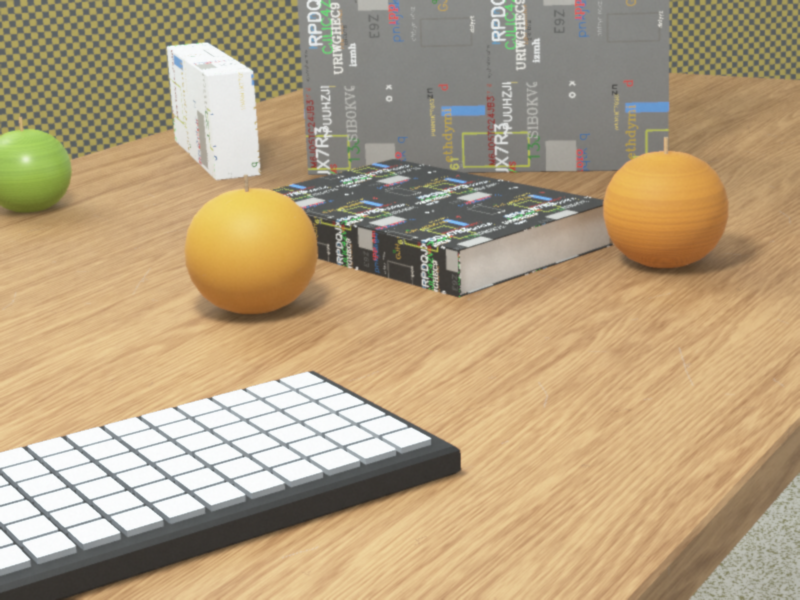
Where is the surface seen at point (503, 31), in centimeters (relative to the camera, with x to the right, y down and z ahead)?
(8.1, -21.0, 123.6)

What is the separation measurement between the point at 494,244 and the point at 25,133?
0.41 m

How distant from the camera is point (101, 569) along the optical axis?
625 millimetres

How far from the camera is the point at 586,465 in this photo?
720 millimetres

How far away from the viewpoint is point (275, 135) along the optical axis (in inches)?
57.06

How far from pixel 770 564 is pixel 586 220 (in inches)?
43.56

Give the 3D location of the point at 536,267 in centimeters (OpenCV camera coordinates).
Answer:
(8.7, -2.1, 101.2)

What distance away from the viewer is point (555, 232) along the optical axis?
1.02 m

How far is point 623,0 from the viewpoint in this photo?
47.92 inches

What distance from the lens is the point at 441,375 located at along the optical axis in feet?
2.75

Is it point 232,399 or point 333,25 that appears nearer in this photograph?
point 232,399

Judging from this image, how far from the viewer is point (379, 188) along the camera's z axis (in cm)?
111.3

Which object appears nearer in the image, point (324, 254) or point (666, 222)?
point (666, 222)

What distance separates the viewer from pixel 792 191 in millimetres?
1174

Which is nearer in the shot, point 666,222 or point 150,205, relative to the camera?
point 666,222

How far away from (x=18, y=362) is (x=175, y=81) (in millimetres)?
562

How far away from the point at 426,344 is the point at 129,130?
3.61 m
